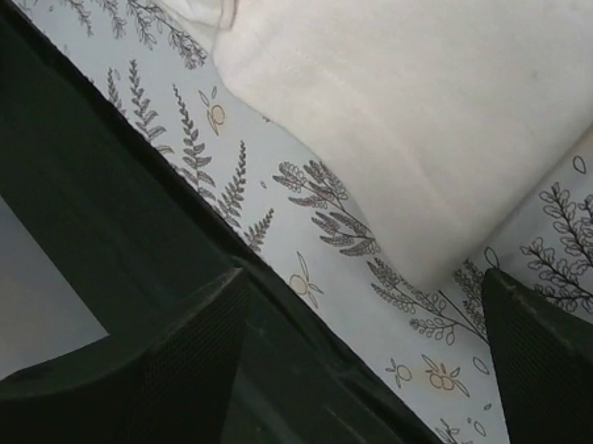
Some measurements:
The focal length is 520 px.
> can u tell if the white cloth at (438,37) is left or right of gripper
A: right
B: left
A
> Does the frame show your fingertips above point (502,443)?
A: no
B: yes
B
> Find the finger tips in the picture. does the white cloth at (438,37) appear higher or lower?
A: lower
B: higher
B
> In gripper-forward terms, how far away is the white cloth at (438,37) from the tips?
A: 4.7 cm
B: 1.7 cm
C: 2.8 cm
A
